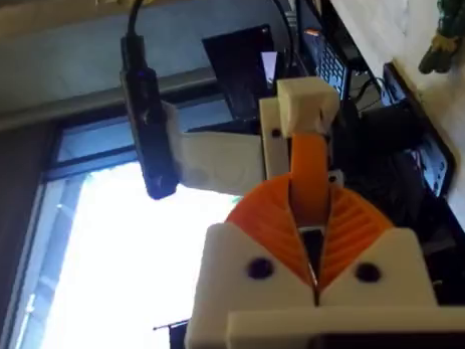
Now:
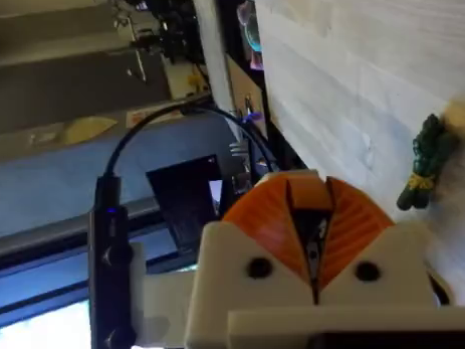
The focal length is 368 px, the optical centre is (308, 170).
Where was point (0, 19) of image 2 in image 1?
out of view
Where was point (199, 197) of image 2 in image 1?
[252, 69]
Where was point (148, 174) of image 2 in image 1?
[203, 41]
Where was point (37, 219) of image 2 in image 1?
[110, 81]
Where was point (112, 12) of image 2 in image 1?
out of view
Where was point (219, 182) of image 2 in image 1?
[273, 55]
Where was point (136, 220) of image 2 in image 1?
[195, 89]
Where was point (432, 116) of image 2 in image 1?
out of view
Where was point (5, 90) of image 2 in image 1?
out of view
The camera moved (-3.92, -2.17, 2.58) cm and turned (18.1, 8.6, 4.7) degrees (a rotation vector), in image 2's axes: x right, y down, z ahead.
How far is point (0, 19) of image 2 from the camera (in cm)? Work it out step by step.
Same point in image 1: out of view, so can't triangulate
Depth ≈ 524.3 cm
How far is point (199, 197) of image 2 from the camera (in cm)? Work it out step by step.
Same point in image 1: (252, 69)
Lens distortion: small
Without the rotation = (252, 69) rotated by (-18.1, -8.6, -4.7) degrees = (193, 194)
Disparity in x = 193 − 199 = -6 px, too small to triangulate
Depth ≈ 203.2 cm
